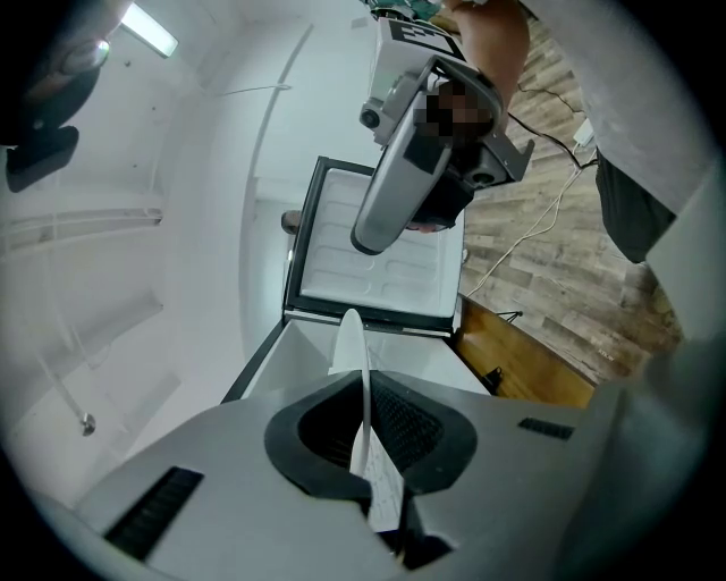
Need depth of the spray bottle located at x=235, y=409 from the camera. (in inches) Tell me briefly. No spray bottle in view, so I can't say.
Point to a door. x=397, y=279
